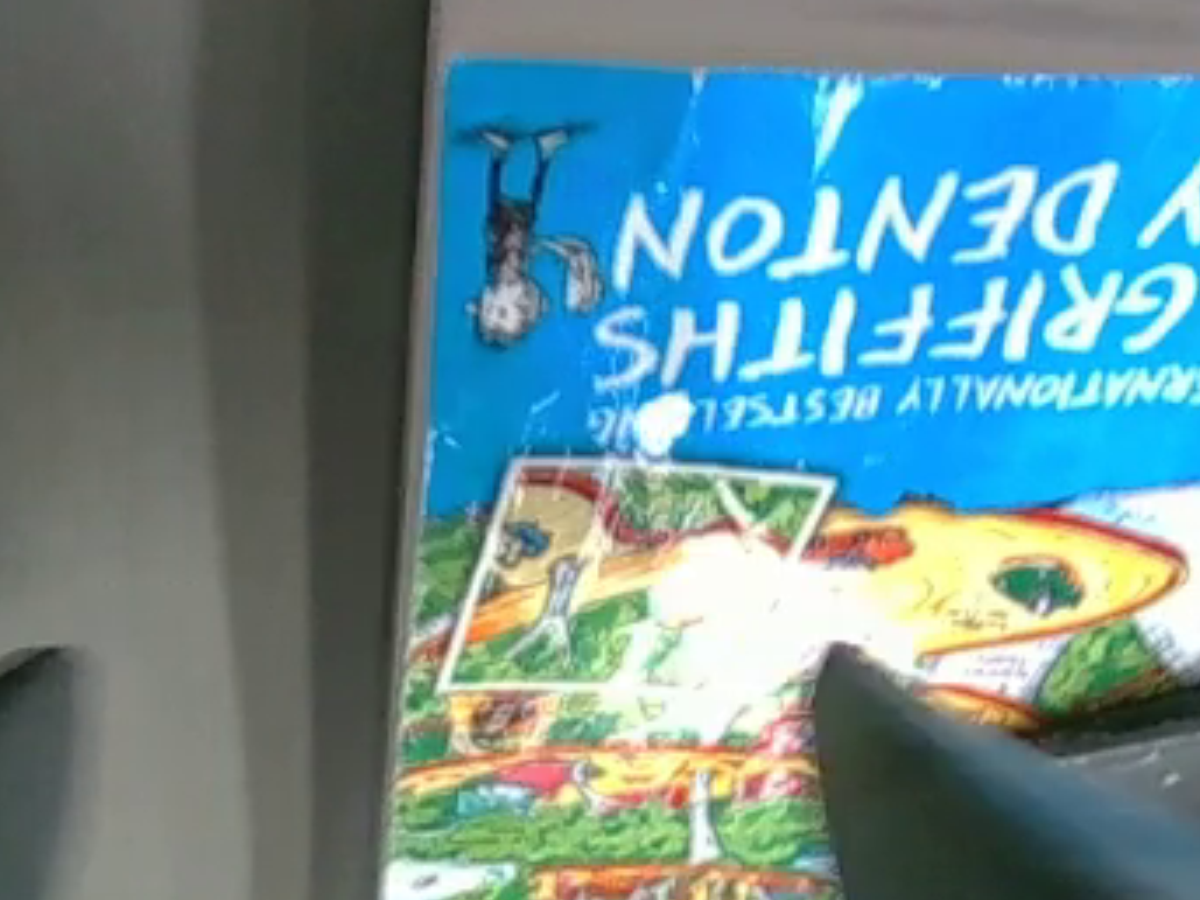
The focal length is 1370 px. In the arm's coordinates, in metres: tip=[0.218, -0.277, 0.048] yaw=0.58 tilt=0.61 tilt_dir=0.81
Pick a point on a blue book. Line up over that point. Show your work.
Blue book: pixel (1065, 393)
Where the gripper would land: (397, 634)
Error right in the picture ≈ 0.064 m
Error up in the picture ≈ 0.026 m
Picture right, in the arm's axes = (cos(yaw), sin(yaw)) = (cos(0.58), sin(0.58)) = (0.836, 0.548)
Picture up, in the arm's axes = (-sin(yaw), cos(yaw)) = (-0.548, 0.836)
Move = error right * picture right + error up * picture up = 0.064 * (0.836, 0.548) + 0.026 * (-0.548, 0.836) = (0.039, 0.057) m
New position = tip + move = (0.218, -0.277) + (0.039, 0.057) = (0.257, -0.220) m
Length of the move = sqrt(0.039^2 + 0.057^2) = 0.069 m
Lined up before the move (within 0.02 m)? 0.069 >= 0.02, so no
